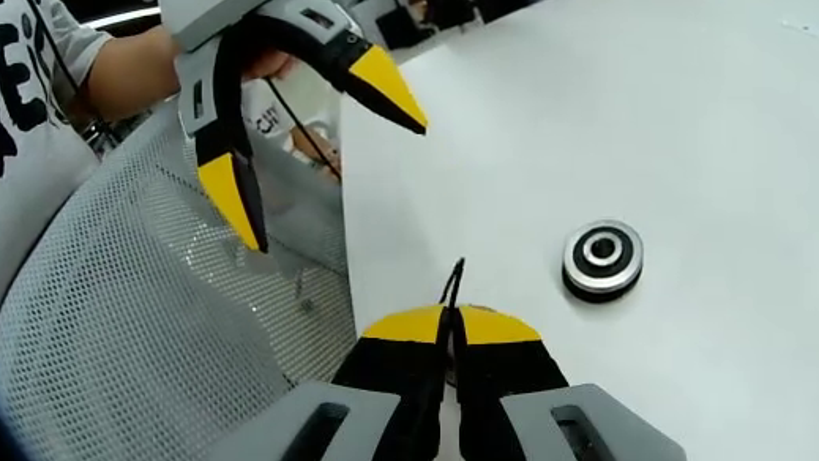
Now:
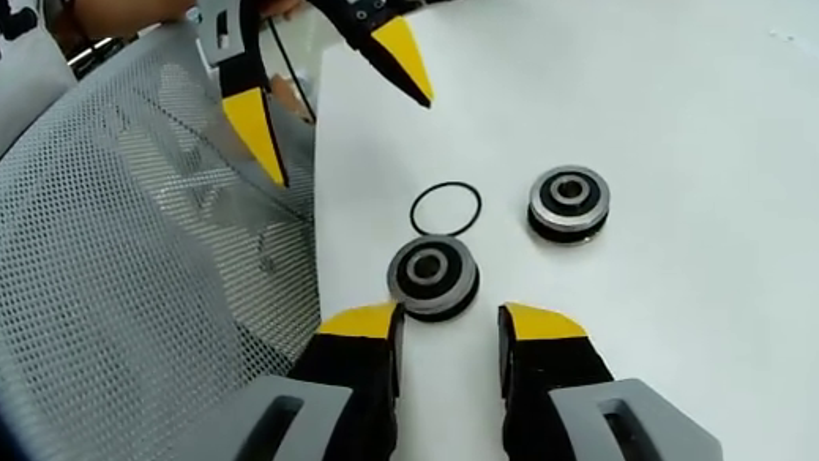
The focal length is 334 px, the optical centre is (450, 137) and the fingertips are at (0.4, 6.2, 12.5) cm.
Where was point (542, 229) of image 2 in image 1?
[577, 291]
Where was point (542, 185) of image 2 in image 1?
[574, 246]
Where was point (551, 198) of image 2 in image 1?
[584, 260]
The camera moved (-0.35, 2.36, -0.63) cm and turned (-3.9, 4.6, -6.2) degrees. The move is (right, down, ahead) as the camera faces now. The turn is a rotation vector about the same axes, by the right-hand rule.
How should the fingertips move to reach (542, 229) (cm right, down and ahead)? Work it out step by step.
Match in image 1: (577, 291)
Lens distortion: too large to triangulate
Estimated depth: about 15.4 cm
Right of the camera: about 4.4 cm
Down from the camera: about 4.5 cm
Offset = (right, down, depth) - fingertips = (4.4, 4.5, 15.4) - (0.4, 6.2, 12.5) = (4.0, -1.7, 2.9) cm
Would the fingertips close on that exact spot? no
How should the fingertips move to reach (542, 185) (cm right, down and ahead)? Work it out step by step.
Match in image 1: (574, 246)
Lens distortion: too large to triangulate
Estimated depth: about 16.6 cm
Right of the camera: about 4.7 cm
Down from the camera: about 2.5 cm
Offset = (right, down, depth) - fingertips = (4.7, 2.5, 16.6) - (0.4, 6.2, 12.5) = (4.3, -3.7, 4.1) cm
Would the fingertips close on that exact spot? no
